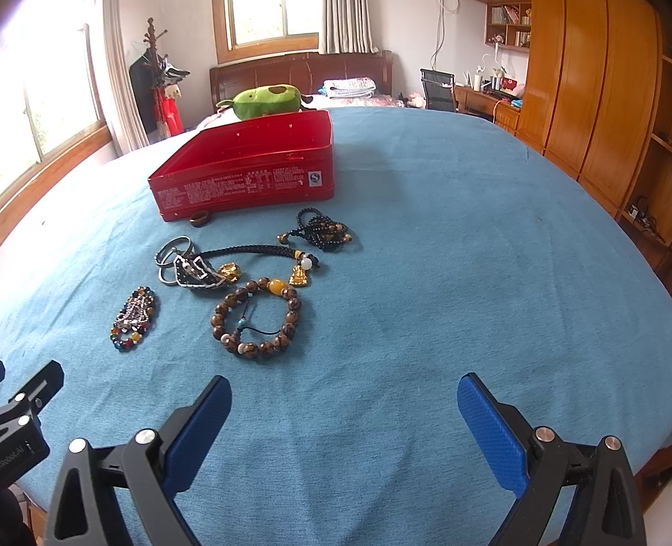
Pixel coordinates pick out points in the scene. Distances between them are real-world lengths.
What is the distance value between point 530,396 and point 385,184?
0.304m

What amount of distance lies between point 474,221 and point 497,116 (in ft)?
7.575

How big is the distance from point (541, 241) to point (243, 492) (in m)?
0.387

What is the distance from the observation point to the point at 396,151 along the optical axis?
1.485ft

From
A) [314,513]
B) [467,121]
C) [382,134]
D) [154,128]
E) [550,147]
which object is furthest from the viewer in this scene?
[154,128]

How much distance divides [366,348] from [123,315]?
0.769 feet

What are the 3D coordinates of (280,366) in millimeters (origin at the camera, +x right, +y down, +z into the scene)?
(-39, 64, 186)

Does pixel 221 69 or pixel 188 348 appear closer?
pixel 188 348

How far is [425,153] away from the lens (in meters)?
0.449

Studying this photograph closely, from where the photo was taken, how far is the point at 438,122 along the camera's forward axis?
2.058 feet

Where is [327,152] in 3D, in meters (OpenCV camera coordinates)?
(-0.010, -0.135, 0.296)

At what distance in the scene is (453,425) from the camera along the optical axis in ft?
0.486

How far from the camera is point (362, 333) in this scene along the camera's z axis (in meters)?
0.202

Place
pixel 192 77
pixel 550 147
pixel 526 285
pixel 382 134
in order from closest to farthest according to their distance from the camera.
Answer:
pixel 526 285 → pixel 382 134 → pixel 550 147 → pixel 192 77

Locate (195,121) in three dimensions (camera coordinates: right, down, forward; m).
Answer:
(-1.445, -1.590, 2.343)

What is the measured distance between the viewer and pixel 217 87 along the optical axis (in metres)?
2.176

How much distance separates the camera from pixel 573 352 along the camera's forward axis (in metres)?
0.172

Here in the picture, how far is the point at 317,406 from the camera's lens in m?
0.165

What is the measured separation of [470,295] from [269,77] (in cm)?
288.6

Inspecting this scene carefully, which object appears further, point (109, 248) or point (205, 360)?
point (109, 248)

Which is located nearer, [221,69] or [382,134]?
[382,134]

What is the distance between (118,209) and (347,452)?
529 millimetres

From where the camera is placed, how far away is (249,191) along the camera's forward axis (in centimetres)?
31.9
